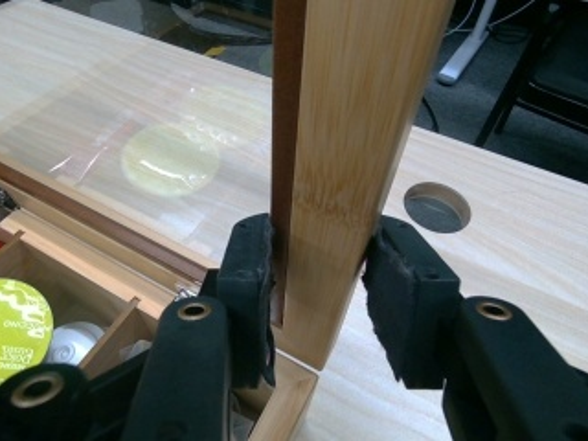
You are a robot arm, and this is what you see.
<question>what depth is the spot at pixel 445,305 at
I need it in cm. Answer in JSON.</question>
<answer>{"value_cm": 7.2}</answer>
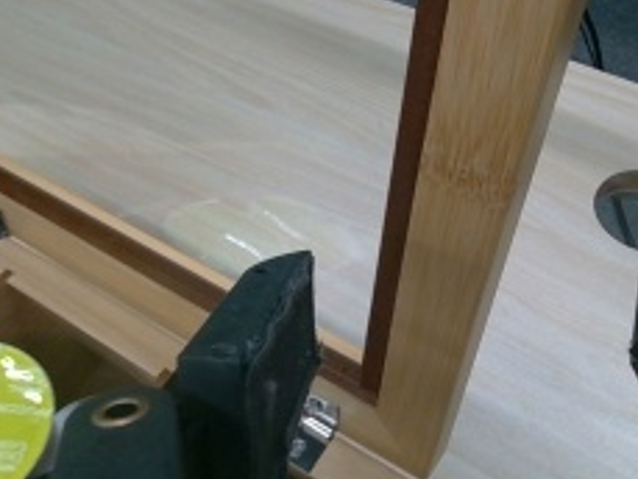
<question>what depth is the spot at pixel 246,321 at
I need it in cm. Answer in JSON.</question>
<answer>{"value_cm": 7.9}</answer>
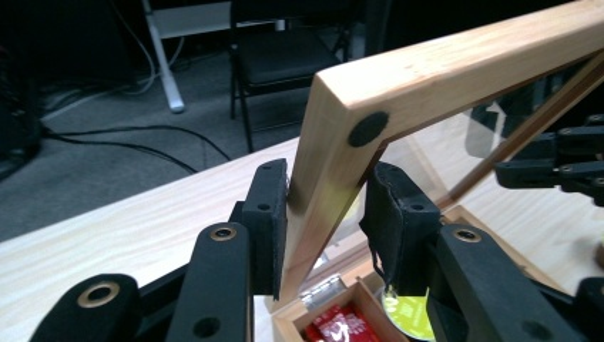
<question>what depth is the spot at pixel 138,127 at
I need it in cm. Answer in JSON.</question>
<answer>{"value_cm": 154.1}</answer>
